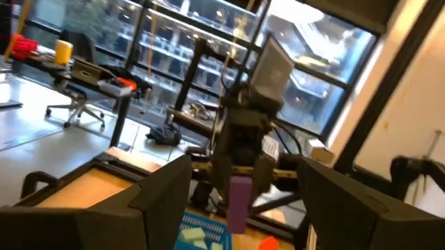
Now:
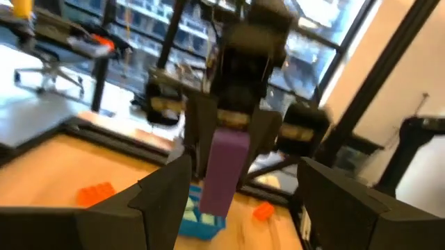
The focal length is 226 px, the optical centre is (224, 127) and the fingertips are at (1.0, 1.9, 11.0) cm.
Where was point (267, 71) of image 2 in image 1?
[259, 137]
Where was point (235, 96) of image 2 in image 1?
[242, 153]
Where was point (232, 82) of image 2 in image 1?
[239, 145]
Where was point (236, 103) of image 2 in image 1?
[243, 158]
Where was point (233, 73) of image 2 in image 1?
[238, 139]
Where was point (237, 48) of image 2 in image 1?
[239, 125]
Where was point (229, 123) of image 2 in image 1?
[239, 172]
